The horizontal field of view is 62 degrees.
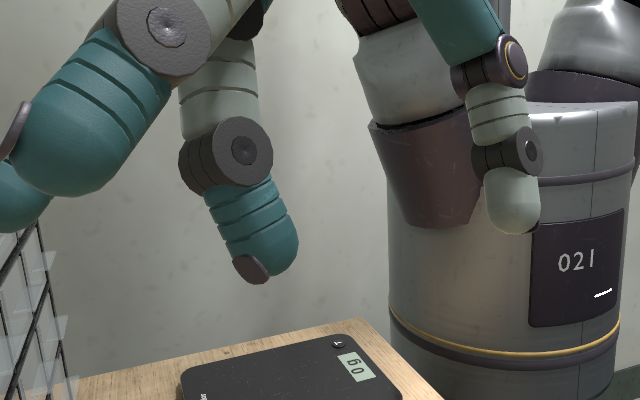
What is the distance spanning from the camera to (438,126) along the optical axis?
640 millimetres

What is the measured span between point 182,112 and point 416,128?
48.8 centimetres

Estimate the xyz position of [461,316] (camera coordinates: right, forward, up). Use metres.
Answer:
(0.191, 0.724, -0.157)

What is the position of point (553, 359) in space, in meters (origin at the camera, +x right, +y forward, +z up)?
(0.308, 0.709, -0.210)

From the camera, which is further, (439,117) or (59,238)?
(59,238)

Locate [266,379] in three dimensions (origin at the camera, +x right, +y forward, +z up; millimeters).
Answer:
(-61, 615, -205)

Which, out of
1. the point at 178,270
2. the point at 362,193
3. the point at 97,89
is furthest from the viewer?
the point at 362,193

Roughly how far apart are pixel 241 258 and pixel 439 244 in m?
0.56

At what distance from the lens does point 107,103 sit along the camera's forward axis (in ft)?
0.40

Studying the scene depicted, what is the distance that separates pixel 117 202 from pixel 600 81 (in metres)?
0.99

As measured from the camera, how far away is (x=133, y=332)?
1296mm

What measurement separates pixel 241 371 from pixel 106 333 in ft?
2.53

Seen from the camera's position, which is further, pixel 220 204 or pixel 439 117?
pixel 439 117

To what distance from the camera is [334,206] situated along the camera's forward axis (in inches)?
55.37

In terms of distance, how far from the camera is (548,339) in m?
0.70

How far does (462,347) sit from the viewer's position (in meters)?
0.73

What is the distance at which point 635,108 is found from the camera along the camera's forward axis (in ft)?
2.27

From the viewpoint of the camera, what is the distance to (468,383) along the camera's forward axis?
74.3cm

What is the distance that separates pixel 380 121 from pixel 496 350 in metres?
0.34

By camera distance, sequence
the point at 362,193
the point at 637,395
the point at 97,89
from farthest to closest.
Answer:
the point at 637,395 → the point at 362,193 → the point at 97,89

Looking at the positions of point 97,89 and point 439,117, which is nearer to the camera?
point 97,89

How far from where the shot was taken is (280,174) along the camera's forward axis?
4.387ft

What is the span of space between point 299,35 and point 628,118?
0.80 metres
